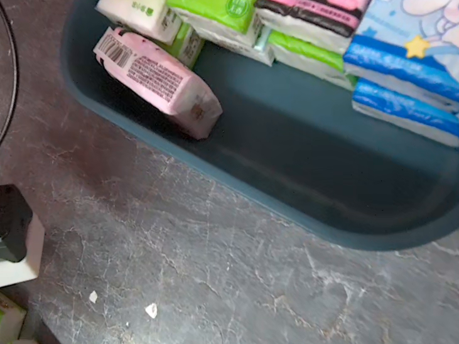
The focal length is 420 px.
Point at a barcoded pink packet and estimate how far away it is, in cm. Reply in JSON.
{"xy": [135, 61], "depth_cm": 25.0}
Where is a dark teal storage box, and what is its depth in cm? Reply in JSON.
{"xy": [382, 189], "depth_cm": 22.1}
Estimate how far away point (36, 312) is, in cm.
31.7
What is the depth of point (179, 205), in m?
0.280
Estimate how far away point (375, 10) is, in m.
0.187
